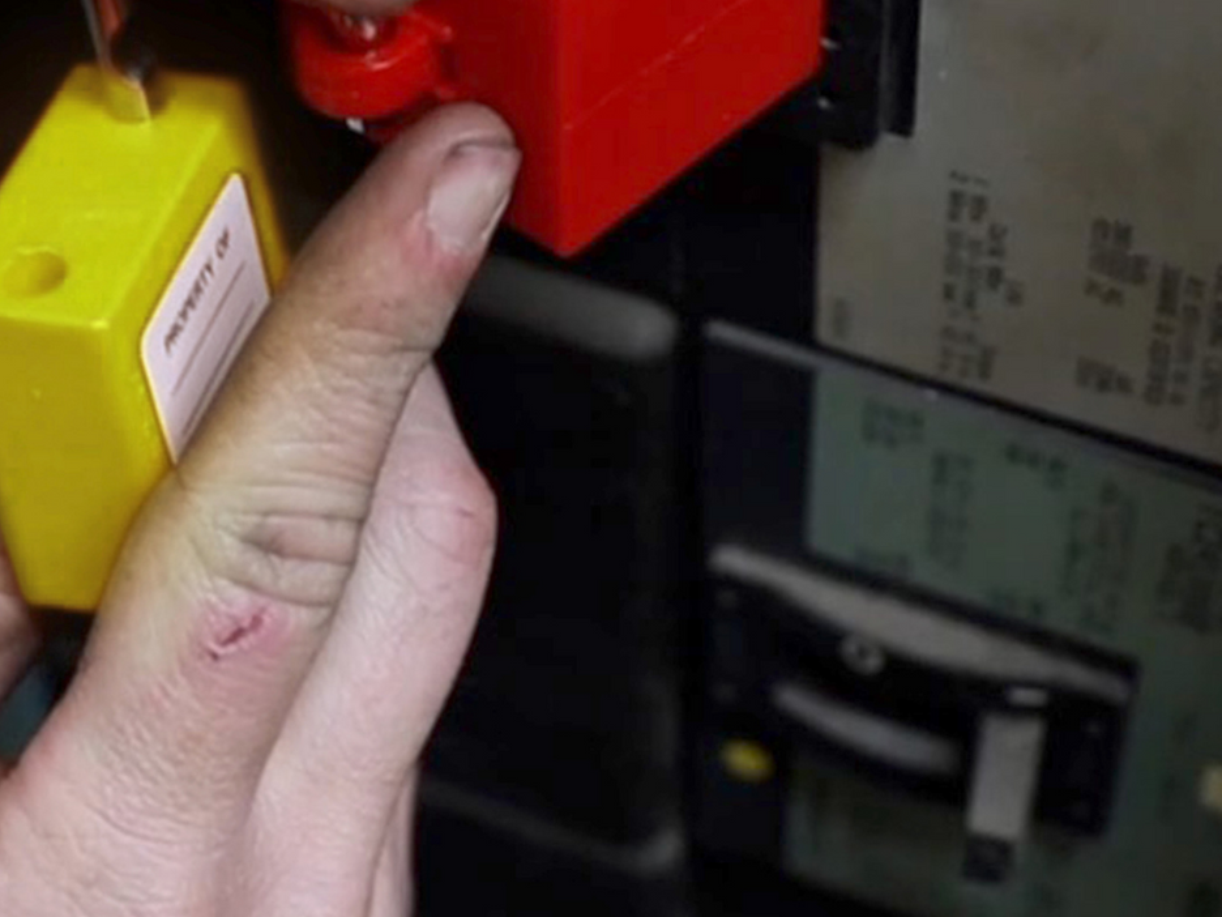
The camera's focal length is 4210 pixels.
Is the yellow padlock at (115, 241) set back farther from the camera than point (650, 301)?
no
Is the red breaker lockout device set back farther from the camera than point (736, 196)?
no
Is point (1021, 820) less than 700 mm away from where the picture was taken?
yes
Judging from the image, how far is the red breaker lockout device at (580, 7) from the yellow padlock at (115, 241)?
around 43 mm
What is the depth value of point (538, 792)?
around 466 mm
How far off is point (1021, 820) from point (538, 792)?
around 63 mm
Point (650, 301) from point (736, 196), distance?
around 19 mm
